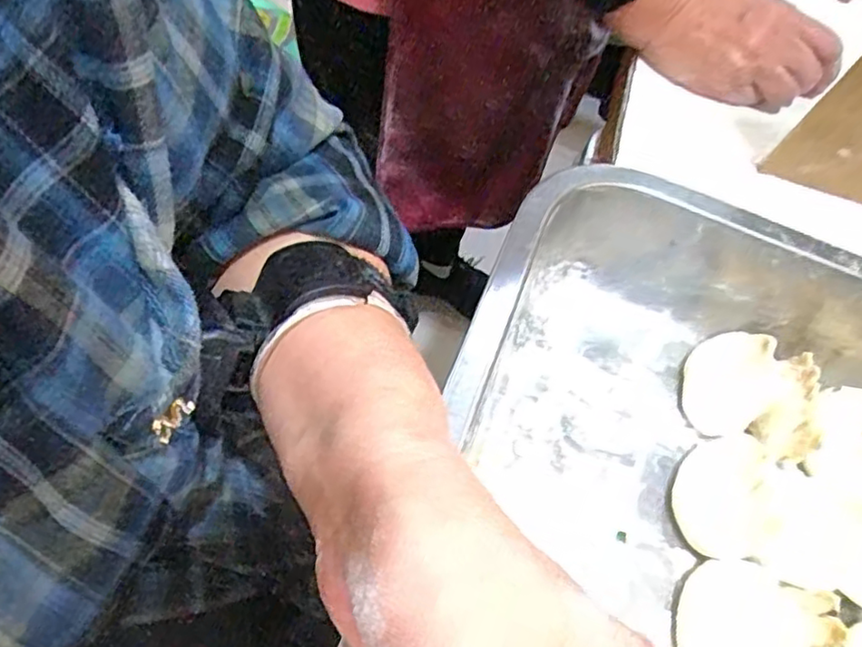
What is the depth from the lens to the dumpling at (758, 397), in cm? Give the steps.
Edge pixels: (679, 397), (816, 396)
True span across the line of sight ≈ 6.6 cm
Span in pixels = √((816 - 679)² + (397 - 396)²) = 137 px
Focal length ≈ 660 px
Depth = focal length · true span / span in pixels = 660 · 6.6 / 137 = 31.8 cm
